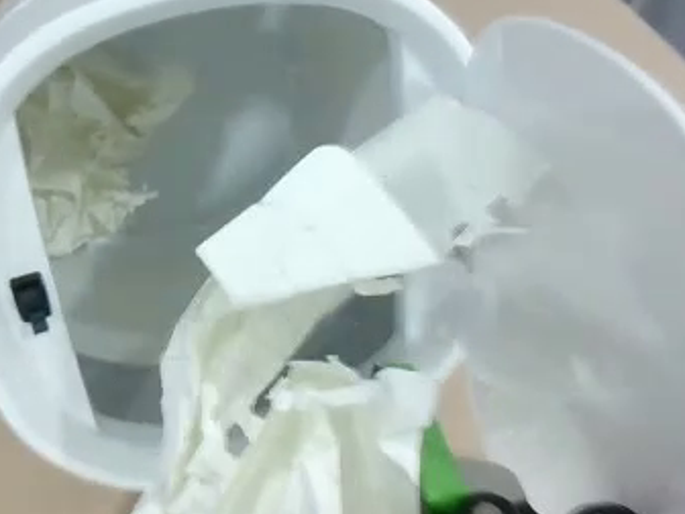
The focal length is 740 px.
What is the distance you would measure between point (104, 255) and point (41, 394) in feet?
0.404

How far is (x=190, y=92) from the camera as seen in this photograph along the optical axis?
26.2 centimetres

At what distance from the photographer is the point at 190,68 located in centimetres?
25.7

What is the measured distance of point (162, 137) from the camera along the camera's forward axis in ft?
0.881

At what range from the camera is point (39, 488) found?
343 mm

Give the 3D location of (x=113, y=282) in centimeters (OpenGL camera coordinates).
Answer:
(-9.2, -1.1, -29.0)

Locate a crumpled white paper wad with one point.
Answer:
(296, 386)

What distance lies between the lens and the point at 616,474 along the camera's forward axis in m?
0.124

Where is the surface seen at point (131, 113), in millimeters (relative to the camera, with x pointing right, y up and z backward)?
(-76, 52, -258)

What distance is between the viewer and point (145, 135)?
0.265 meters

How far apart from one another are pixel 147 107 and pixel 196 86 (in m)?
0.019

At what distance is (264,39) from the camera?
0.837 ft

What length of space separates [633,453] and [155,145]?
207 millimetres

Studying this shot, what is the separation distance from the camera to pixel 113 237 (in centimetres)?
28.2

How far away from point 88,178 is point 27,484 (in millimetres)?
175
